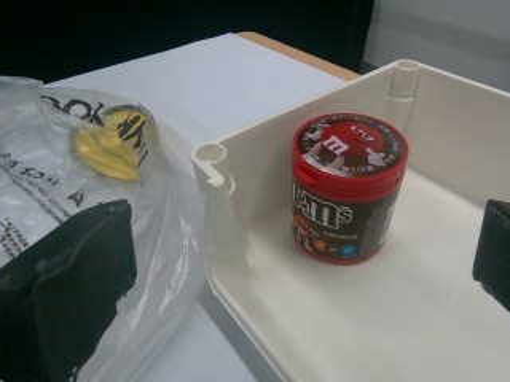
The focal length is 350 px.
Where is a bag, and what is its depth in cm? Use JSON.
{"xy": [7, 174], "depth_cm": 26.8}
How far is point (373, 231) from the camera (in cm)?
20.2
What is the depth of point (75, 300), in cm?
6.3
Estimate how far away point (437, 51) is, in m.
1.461
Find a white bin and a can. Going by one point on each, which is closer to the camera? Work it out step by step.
White bin: pixel (494, 136), depth ≈ 23.2 cm
Can: pixel (348, 187), depth ≈ 17.5 cm
Depths: 17.5 < 23.2
Answer: can
